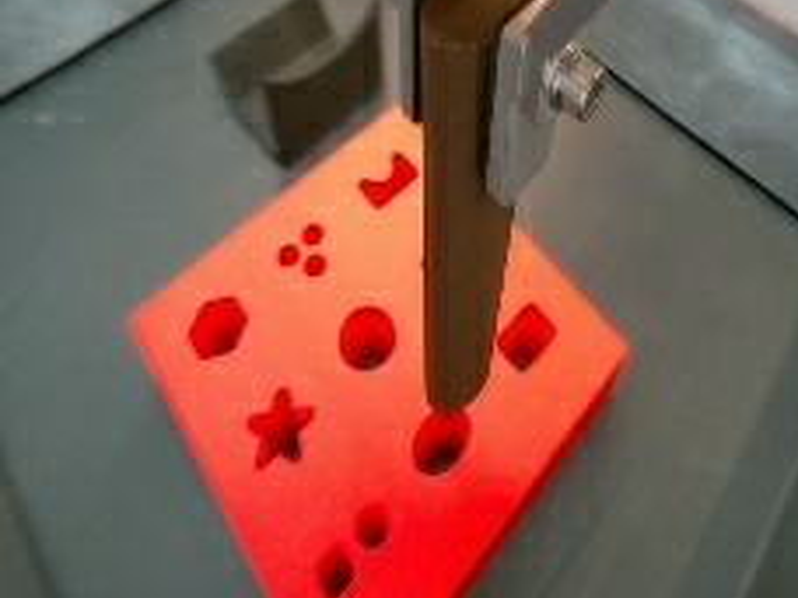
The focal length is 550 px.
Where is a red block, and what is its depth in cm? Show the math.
Pixel: (288, 361)
Opposite edges: (218, 245), (498, 538)
Span in pixels = sqrt((498 - 218)^2 + (538 - 245)^2) = 405 px
True span: about 23.0 cm
Depth = focal length * true span / span in pixels = 550 * 23.0 / 405 = 31.2 cm
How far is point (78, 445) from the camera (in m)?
0.36
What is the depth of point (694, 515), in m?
0.35
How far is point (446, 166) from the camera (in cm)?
14.3
